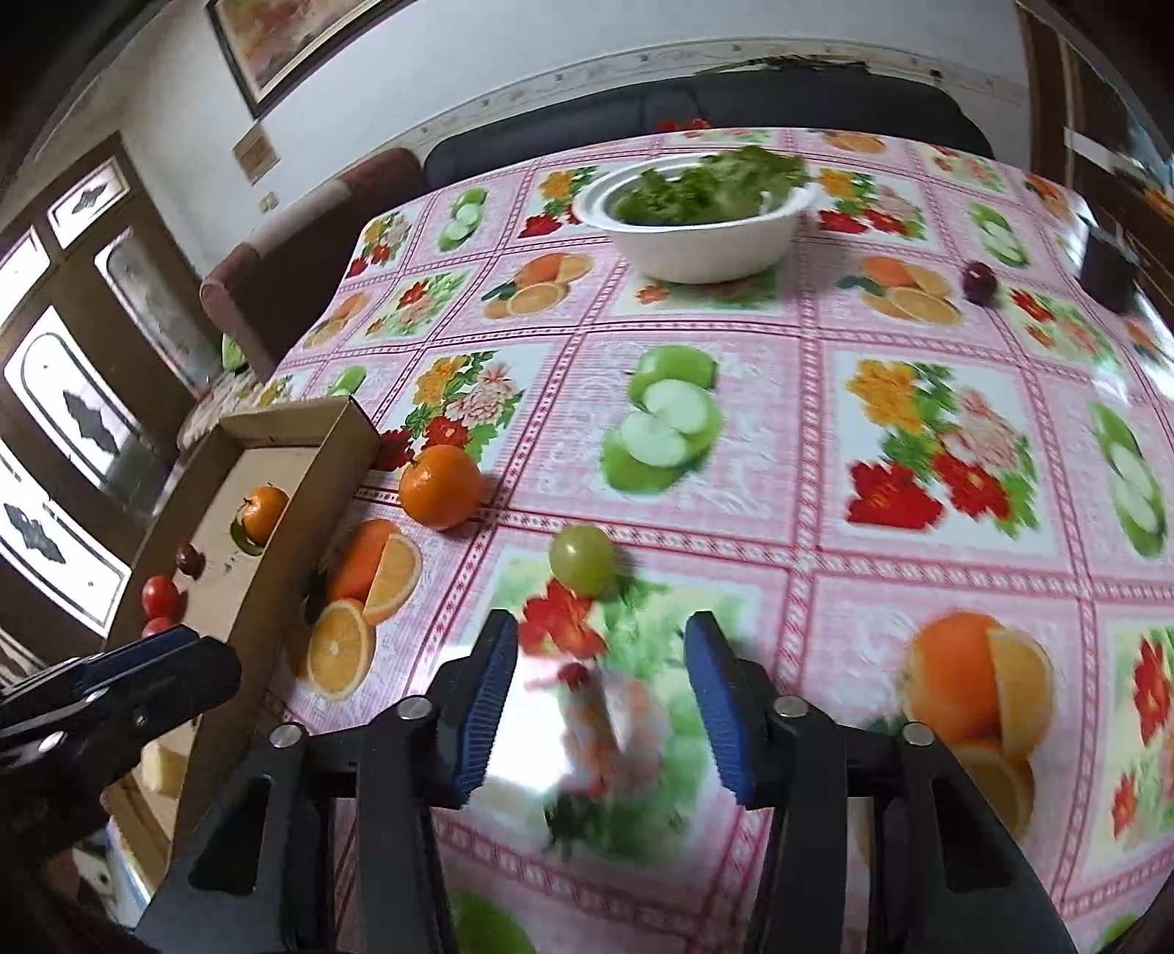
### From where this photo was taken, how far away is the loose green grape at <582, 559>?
It's about 0.145 meters away.

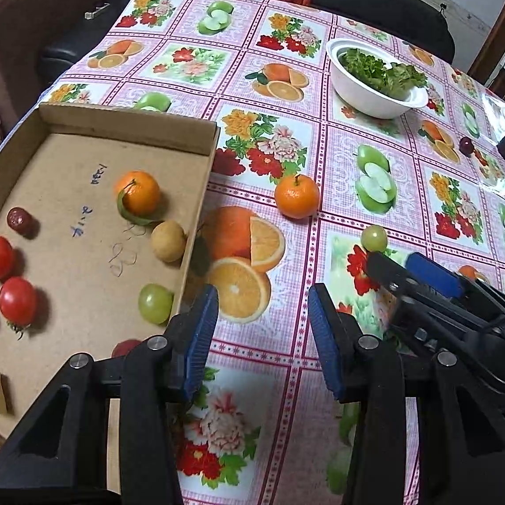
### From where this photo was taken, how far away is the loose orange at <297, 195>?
It's about 0.201 meters away.

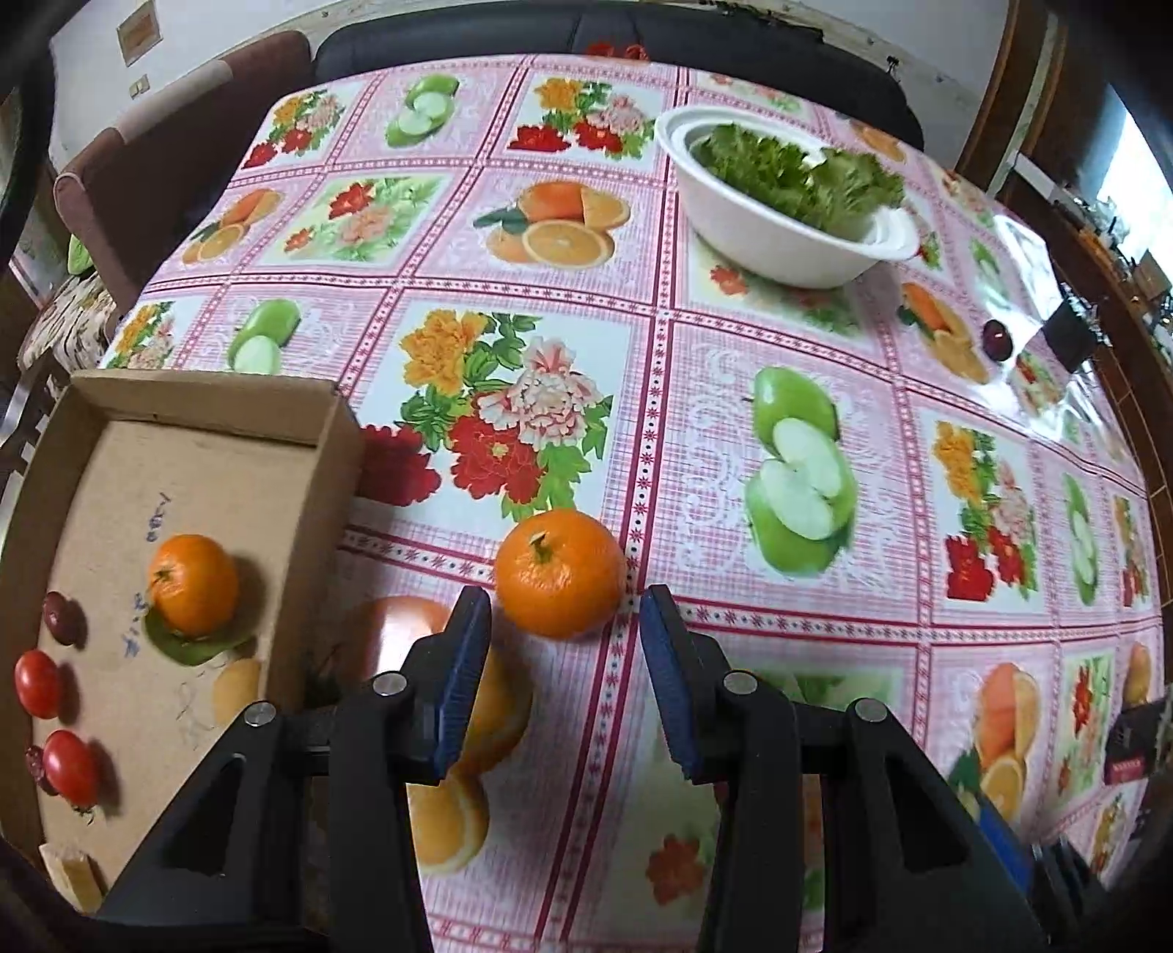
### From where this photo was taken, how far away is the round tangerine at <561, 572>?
It's about 0.109 meters away.

